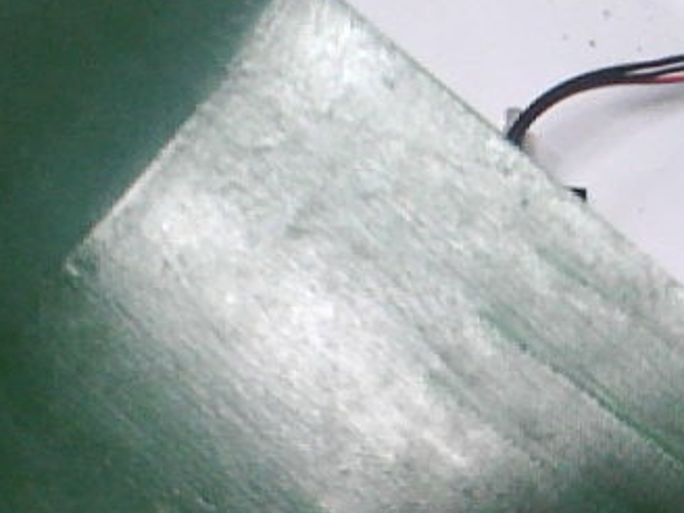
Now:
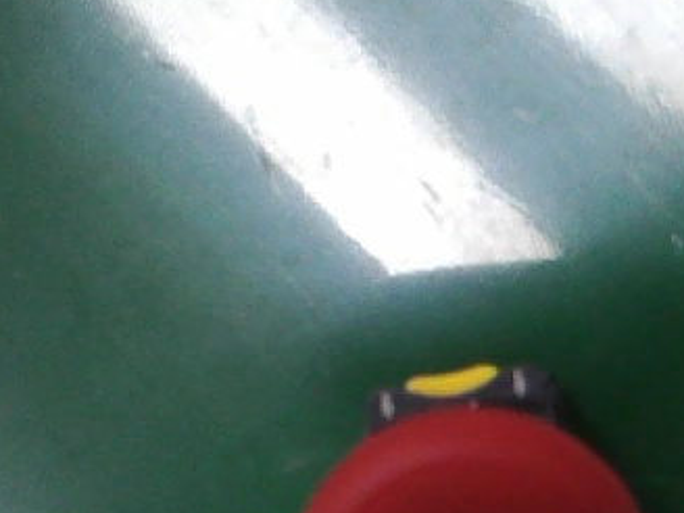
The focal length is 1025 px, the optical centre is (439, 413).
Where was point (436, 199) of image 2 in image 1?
out of view
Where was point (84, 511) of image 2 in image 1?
out of view
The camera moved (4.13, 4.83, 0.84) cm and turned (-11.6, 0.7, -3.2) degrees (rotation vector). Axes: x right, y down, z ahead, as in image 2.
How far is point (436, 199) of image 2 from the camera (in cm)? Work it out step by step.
In image 1: out of view, so can't triangulate
Depth ≈ 17.2 cm
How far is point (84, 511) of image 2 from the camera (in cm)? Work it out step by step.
In image 1: out of view, so can't triangulate
Depth ≈ 18.0 cm
